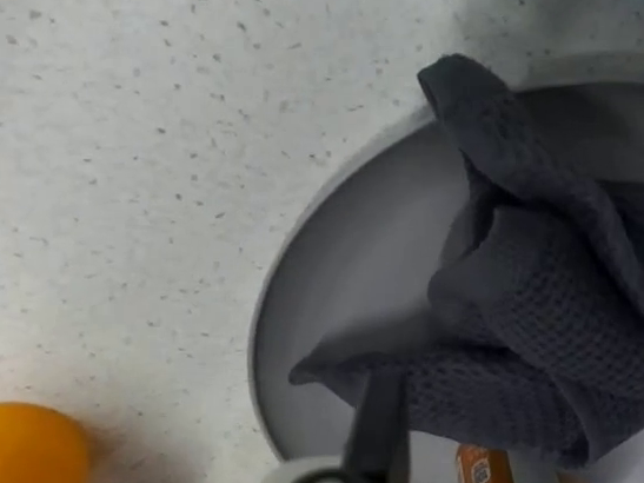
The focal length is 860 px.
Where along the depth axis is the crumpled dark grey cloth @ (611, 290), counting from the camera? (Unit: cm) The depth is 27.1 centimetres.
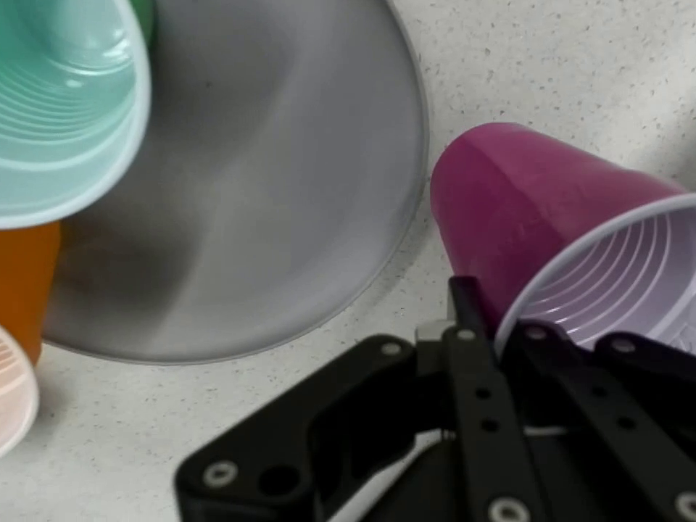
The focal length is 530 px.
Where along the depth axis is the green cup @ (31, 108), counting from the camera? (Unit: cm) The depth is 20.2 centimetres.
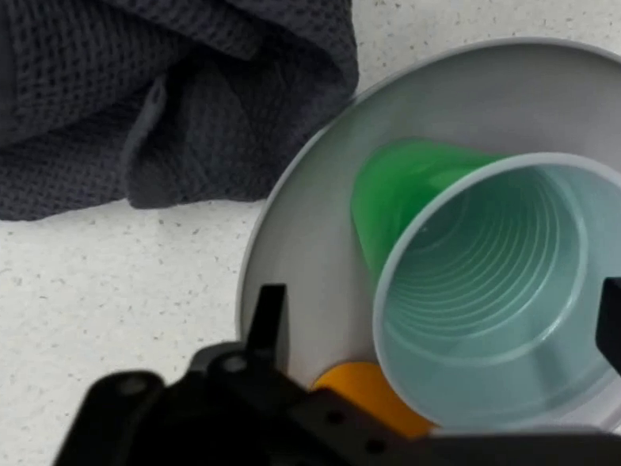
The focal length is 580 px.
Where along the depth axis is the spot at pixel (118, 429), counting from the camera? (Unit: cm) The depth is 9.4 centimetres.
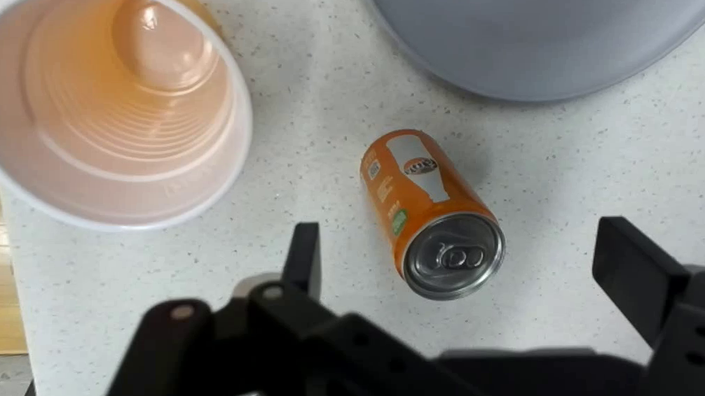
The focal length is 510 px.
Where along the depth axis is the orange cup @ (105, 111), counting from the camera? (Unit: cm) The depth is 24.2 centimetres.
